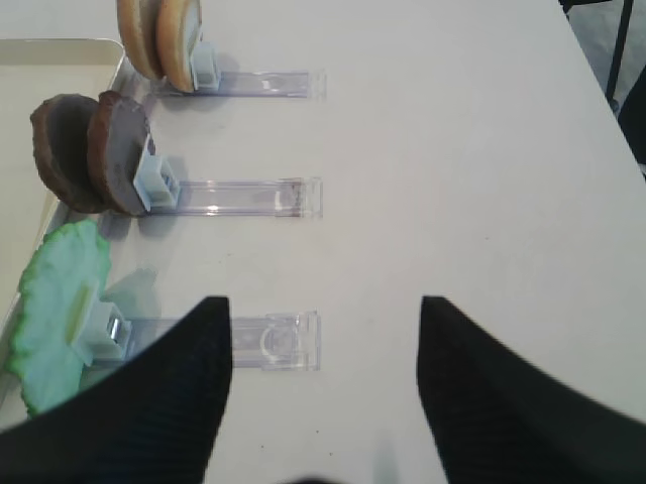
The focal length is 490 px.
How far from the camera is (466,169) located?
42.9cm

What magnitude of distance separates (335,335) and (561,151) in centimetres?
26.8

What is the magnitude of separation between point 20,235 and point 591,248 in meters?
0.439

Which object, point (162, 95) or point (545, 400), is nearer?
point (545, 400)

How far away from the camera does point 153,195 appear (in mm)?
386

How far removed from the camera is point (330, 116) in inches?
18.55

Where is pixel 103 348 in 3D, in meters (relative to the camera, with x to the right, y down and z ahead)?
(-0.141, 0.078, 0.315)

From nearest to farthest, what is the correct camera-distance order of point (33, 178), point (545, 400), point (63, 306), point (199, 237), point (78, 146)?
1. point (545, 400)
2. point (63, 306)
3. point (78, 146)
4. point (199, 237)
5. point (33, 178)

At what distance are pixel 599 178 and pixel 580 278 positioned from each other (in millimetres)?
107

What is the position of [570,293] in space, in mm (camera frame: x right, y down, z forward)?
(175, 48, 356)

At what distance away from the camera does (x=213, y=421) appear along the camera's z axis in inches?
4.15

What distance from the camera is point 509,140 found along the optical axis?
1.477 ft

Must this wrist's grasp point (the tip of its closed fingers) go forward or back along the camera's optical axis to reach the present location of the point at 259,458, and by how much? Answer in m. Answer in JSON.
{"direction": "forward", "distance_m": 0.168}

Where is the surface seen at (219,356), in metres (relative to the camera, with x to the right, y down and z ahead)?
(-0.023, 0.028, 0.108)

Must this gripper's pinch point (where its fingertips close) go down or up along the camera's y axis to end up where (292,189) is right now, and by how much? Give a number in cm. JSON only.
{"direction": "up", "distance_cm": 5.7}

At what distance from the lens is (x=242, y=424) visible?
0.992 ft

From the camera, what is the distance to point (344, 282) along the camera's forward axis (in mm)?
361

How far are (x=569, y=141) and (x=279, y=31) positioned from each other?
0.327 metres

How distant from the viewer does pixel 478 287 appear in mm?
359

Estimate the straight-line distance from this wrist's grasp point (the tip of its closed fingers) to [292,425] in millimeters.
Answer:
205

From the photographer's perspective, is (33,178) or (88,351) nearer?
(88,351)

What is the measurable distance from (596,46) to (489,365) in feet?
7.094

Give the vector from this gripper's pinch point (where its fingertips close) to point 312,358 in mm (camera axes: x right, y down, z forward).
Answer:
(-9, 63, 205)

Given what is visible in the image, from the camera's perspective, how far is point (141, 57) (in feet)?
1.396

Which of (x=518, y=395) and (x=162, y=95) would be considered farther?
(x=162, y=95)

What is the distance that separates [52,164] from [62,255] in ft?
0.277

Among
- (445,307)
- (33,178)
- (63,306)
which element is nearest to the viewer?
(445,307)
